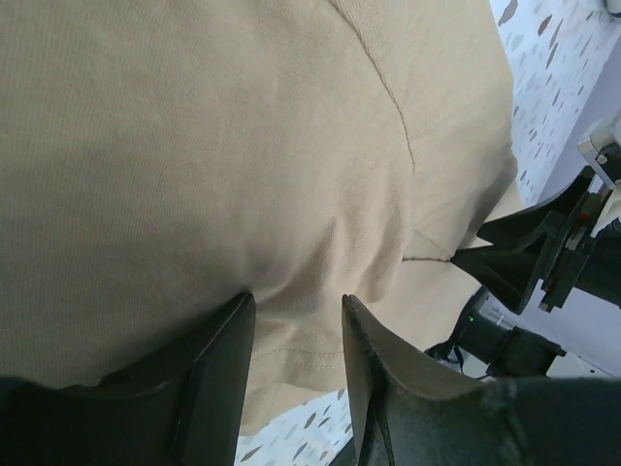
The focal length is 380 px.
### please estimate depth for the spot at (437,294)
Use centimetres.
About 40.4 centimetres.

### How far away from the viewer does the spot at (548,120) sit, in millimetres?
Somewhere near 427 millimetres.

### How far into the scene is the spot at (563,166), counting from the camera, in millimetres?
I'd say 651 millimetres.

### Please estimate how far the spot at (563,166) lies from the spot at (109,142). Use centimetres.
roughly 74.7 centimetres

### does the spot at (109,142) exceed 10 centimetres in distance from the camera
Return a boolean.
False

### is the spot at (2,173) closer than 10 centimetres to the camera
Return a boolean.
True

